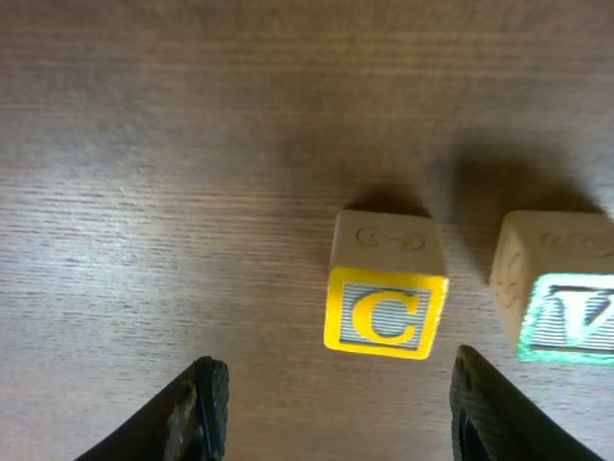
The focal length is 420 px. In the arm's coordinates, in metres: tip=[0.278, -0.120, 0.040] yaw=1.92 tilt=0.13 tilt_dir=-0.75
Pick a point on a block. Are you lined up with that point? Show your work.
Block: pixel (388, 266)
Going straight down, the gripper lands at: (329, 316)
Error right in the picture ≈ 0.015 m
Error up in the picture ≈ 0.017 m
Picture right, in the arm's axes = (cos(yaw), sin(yaw)) = (cos(1.92), sin(1.92)) = (-0.342, 0.940)
Picture up, in the arm's axes = (-sin(yaw), cos(yaw)) = (-0.940, -0.342)
Move = error right * picture right + error up * picture up = 0.015 * (-0.342, 0.940) + 0.017 * (-0.940, -0.342) = (-0.021, 0.008) m
Target = tip + move = (0.278, -0.120) + (-0.021, 0.008) = (0.257, -0.112) m
Distance to move = sqrt((-0.021)^2 + 0.008^2) = 0.022 m
Lined up (within 0.02 m)? 0.022 >= 0.02, so no
